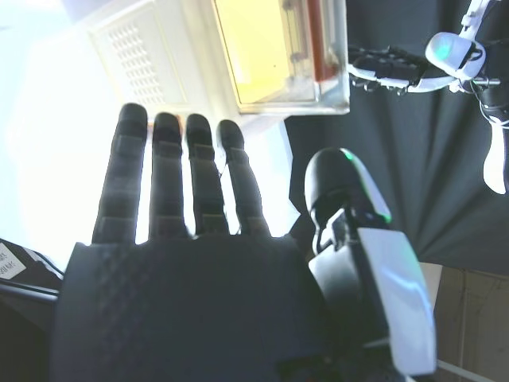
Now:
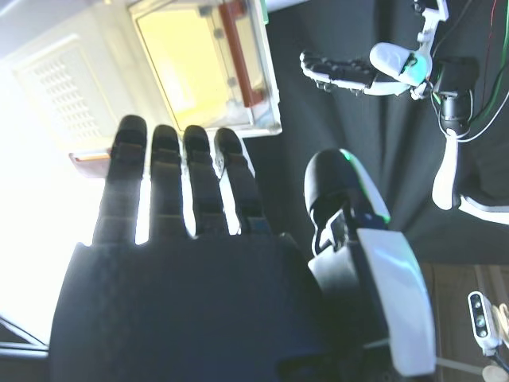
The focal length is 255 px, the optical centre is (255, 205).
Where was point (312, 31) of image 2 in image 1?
[368, 12]
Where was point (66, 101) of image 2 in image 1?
[135, 65]
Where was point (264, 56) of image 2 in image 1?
[340, 28]
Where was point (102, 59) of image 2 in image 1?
[176, 24]
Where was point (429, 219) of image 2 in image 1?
[472, 223]
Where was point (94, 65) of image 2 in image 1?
[166, 30]
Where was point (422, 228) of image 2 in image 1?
[462, 232]
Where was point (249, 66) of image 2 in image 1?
[324, 37]
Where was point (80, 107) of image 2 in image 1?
[148, 72]
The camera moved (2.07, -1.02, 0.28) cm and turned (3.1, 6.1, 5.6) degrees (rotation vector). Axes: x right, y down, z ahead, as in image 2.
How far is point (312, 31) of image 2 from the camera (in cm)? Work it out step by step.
Same point in image 1: (368, 12)
Lens distortion: too large to triangulate
Depth ≈ 71.3 cm
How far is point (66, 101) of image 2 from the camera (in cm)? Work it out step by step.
Same point in image 1: (135, 65)
Lens distortion: too large to triangulate
Depth ≈ 19.8 cm
